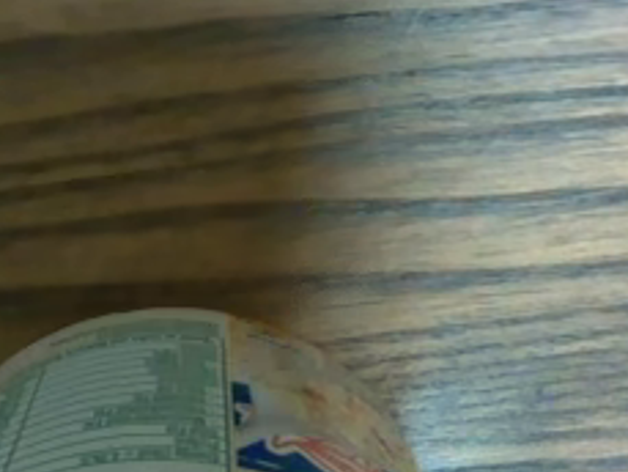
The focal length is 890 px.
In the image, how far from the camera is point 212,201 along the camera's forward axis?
4.32 inches

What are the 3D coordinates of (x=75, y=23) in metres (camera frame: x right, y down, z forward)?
(-0.028, -0.024, 0.102)

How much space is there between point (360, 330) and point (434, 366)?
0.037 feet

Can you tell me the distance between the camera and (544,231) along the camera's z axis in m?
0.12

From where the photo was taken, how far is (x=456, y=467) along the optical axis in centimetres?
12.5

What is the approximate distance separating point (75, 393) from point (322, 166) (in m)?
0.04

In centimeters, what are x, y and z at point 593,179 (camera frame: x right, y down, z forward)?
(3.4, -0.7, 11.5)

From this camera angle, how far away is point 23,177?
0.11 meters

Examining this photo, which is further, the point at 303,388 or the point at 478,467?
the point at 478,467

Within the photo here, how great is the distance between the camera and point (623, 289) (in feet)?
0.39

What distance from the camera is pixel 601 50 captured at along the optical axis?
4.37 inches

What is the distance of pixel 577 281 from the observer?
0.12m

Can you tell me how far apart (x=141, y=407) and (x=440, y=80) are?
2.07 inches

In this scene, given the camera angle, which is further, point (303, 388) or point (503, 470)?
point (503, 470)

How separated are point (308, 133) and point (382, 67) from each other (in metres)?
0.01

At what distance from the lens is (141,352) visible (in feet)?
0.33

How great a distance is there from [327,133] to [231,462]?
0.149 feet

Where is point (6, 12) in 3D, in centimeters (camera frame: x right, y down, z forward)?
(-3.5, -2.6, 10.0)

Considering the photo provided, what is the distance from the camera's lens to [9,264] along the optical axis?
10.9cm

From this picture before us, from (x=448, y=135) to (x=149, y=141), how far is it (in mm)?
36
